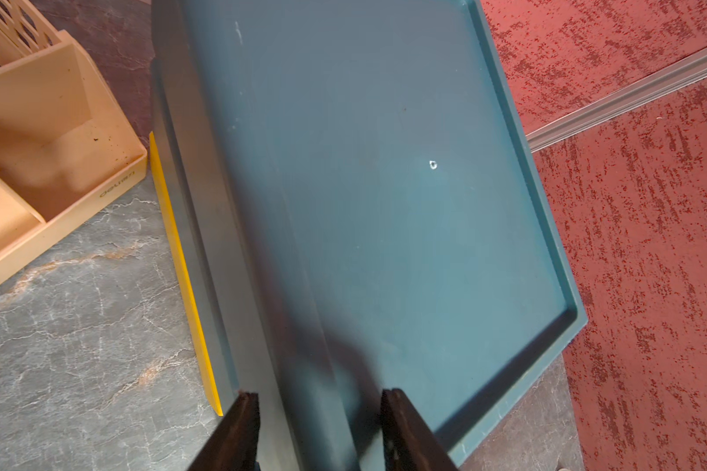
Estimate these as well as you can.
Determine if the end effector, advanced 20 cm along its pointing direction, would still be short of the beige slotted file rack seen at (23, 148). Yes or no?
no
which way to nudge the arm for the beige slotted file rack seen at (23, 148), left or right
Left, no doubt.
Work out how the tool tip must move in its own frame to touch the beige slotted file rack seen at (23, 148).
Shift 22.6 cm left, 4.3 cm up and 16.7 cm forward.
